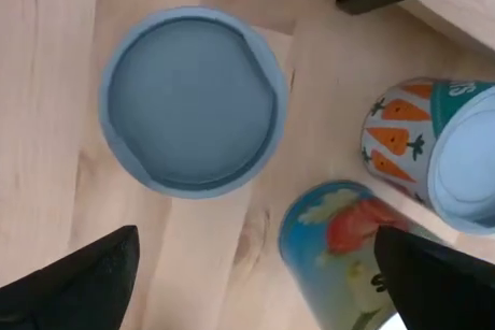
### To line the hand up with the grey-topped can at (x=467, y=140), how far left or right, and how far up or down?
Right 91 mm, up 19 mm

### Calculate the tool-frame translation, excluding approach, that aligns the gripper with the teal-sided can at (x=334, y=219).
Right 40 mm, down 23 mm

